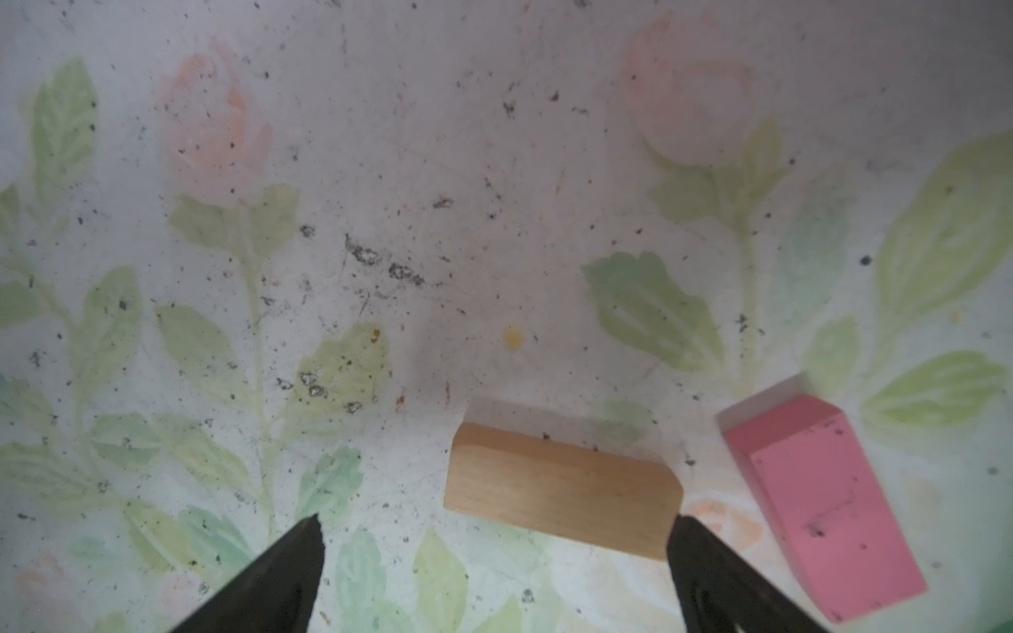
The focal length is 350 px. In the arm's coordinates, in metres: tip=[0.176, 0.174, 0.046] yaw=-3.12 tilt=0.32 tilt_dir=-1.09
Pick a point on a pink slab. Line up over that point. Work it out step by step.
Pink slab: pixel (822, 504)
Spot straight below the gripper: (504, 484)
Error right in the image ≈ 0.097 m
Error up in the image ≈ 0.000 m
Image right, in the arm's axes = (cos(yaw), sin(yaw)) = (cos(-3.12), sin(-3.12)) = (-1.000, -0.022)
Image up, in the arm's axes = (-sin(yaw), cos(yaw)) = (0.022, -1.000)
Move = error right × image right + error up × image up = 0.097 × (-1.000, -0.022) + 0.000 × (0.022, -1.000) = (-0.097, -0.002) m
New position = tip + move = (0.176, 0.174) + (-0.097, -0.002) = (0.079, 0.172) m
Distance to move = √((-0.097)² + (-0.002)²) = 0.097 m
Lined up before the move (within 0.02 m)? 0.097 ≥ 0.02, so no
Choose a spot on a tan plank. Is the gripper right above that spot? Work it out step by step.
Tan plank: pixel (562, 488)
Spot straight below the gripper: (504, 484)
Error right in the image ≈ 0.020 m
Error up in the image ≈ 0.000 m
Image right, in the arm's axes = (cos(yaw), sin(yaw)) = (cos(-3.12), sin(-3.12)) = (-1.000, -0.022)
Image up, in the arm's axes = (-sin(yaw), cos(yaw)) = (0.022, -1.000)
Move = error right × image right + error up × image up = 0.020 × (-1.000, -0.022) + 0.000 × (0.022, -1.000) = (-0.020, 0.000) m
New position = tip + move = (0.176, 0.174) + (-0.020, 0.000) = (0.156, 0.174) m
Distance to move = √((-0.020)² + 0.000²) = 0.02000 m
Lined up (within 0.02 m)? 0.02000 ≥ 0.02, so no
